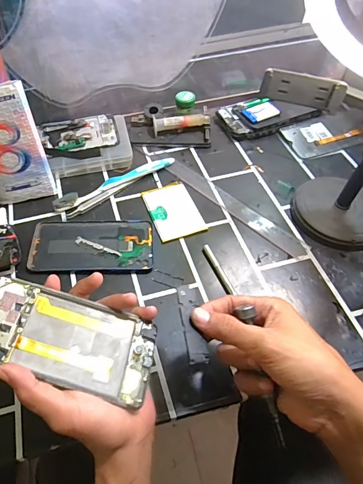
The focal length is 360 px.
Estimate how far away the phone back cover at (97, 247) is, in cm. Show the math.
Edges: (30, 247), (153, 247)
Real size: about 15.4 cm
Size in pixels = 153 - 30 = 123 px
Depth = focal length * real size / size in pixels = 360 * 15.4 / 123 = 45.1 cm
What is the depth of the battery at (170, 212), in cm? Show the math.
Edges: (164, 186), (186, 236)
Real size: about 7.3 cm
Size in pixels = sqrt((186 - 164)^2 + (236 - 186)^2) = 55 px
Depth = focal length * real size / size in pixels = 360 * 7.3 / 55 = 47.8 cm
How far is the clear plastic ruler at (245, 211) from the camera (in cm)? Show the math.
Edges: (171, 164), (306, 255)
Real size: about 21.9 cm
Size in pixels = sqrt((306 - 171)^2 + (255 - 164)^2) = 163 px
Depth = focal length * real size / size in pixels = 360 * 21.9 / 163 = 48.4 cm
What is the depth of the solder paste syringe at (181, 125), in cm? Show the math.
Edges: (152, 127), (210, 121)
Real size: about 9.1 cm
Size in pixels = sqrt((210 - 152)^2 + (127 - 121)^2) = 58 px
Depth = focal length * real size / size in pixels = 360 * 9.1 / 58 = 56.5 cm
